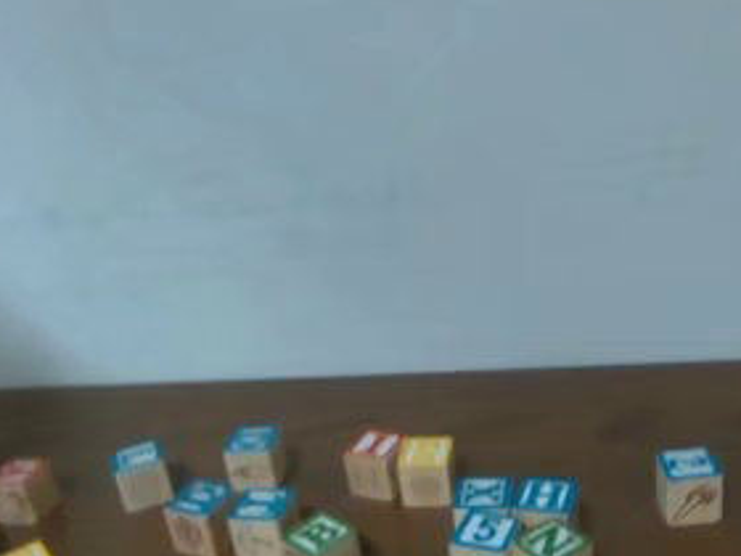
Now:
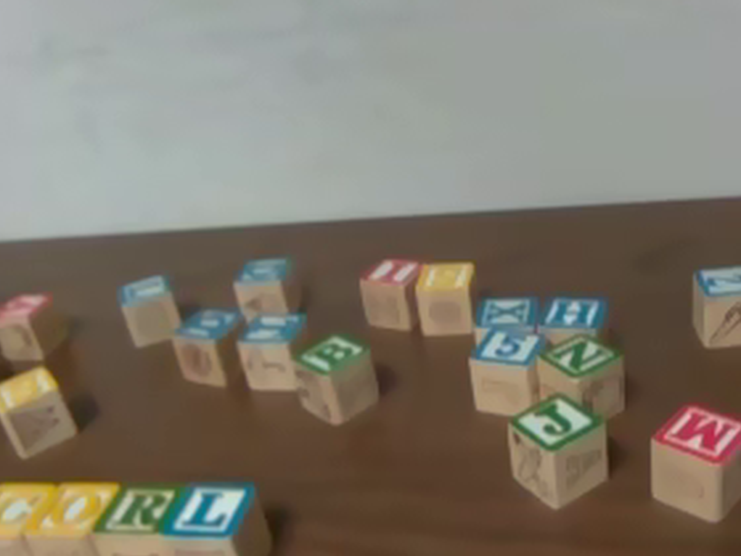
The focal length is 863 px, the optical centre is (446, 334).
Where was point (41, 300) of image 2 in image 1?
[35, 465]
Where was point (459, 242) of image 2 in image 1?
[439, 405]
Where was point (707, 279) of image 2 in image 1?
[669, 460]
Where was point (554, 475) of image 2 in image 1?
out of view
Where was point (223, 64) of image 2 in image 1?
[217, 235]
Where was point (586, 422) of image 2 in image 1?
out of view
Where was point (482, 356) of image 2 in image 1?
[461, 540]
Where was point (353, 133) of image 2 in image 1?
[338, 299]
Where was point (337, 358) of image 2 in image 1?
[324, 539]
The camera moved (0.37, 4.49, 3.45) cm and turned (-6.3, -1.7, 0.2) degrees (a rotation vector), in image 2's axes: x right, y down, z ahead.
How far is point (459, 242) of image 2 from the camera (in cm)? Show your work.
Same point in image 1: (439, 405)
Lens distortion: small
Corrected for the turn = (439, 405) rotated by (6.3, 1.7, -0.2) degrees = (465, 310)
Shift in y = 310 - 242 = 68 px
Pixels from centre = 310 - 334 = -24 px
Depth = (focal length * move down - pixels from centre * move ahead) / shift = (863 * 4.49 - (-24) * 3.45) / 68 = (3874.87 - (-82.8)) / 68 = 3957.67 / 68 = 58.2 cm
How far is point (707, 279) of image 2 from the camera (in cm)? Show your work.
Same point in image 1: (669, 460)
Lens distortion: small
Corrected for the turn = (669, 460) rotated by (6.3, 1.7, -0.2) degrees = (694, 364)
Shift in y = 364 - 279 = 85 px
Pixels from centre = 364 - 334 = 30 px
Depth = (focal length * move down - pixels from centre * move ahead) / shift = (863 * 4.49 - 30 * 3.45) / 85 = (3874.87 - 103.5) / 85 = 3771.37 / 85 = 44.4 cm
